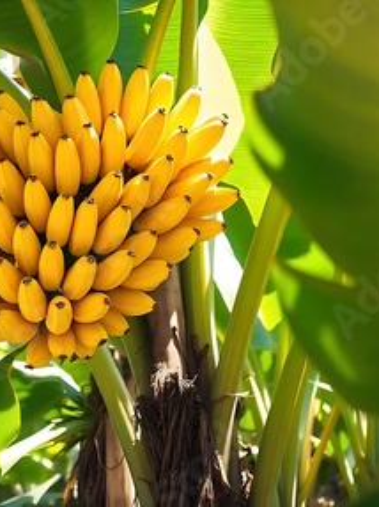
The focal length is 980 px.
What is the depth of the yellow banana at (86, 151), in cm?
130.3
